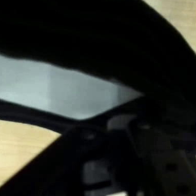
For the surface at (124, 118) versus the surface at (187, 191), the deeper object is the surface at (124, 118).
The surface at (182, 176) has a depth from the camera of 94 mm.
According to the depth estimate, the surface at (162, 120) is 150 mm from the camera.
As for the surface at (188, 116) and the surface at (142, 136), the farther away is the surface at (188, 116).
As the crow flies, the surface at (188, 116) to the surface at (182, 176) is 59 mm.
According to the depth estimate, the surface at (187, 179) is 93 mm from the camera.
